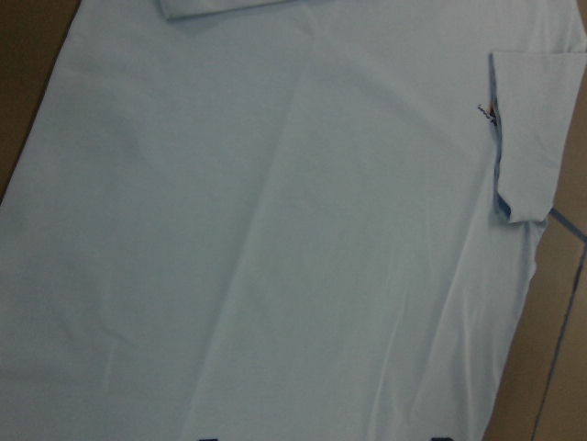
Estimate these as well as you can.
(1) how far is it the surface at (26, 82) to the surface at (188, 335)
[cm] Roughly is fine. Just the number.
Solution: 17
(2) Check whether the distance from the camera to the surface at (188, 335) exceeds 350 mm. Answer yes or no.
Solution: No
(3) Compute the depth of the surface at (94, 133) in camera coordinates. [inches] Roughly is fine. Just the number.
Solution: 9
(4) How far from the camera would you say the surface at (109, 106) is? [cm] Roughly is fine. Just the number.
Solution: 24
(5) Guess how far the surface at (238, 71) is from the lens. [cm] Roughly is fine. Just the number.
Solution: 28
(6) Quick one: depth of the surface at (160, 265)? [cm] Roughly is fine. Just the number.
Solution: 26
